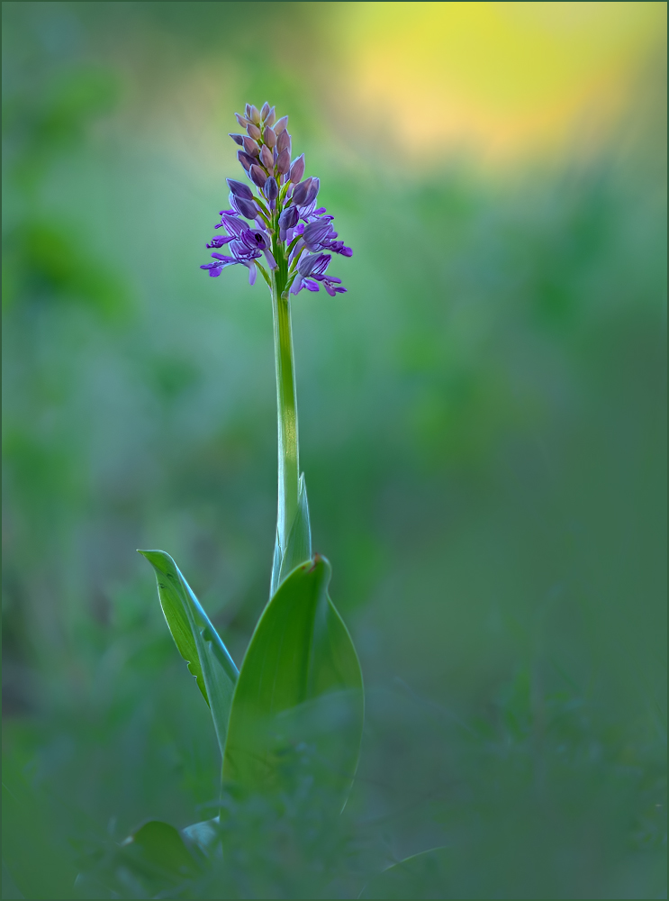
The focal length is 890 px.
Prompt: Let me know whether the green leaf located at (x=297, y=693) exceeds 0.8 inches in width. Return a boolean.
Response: True

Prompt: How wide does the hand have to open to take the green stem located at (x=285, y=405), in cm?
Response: 0.7 centimeters

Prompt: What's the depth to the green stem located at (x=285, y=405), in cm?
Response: 33.3 centimeters

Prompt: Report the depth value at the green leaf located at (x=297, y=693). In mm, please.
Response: 309 millimeters

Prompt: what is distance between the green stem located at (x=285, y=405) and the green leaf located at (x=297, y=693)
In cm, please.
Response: 10.4 centimeters

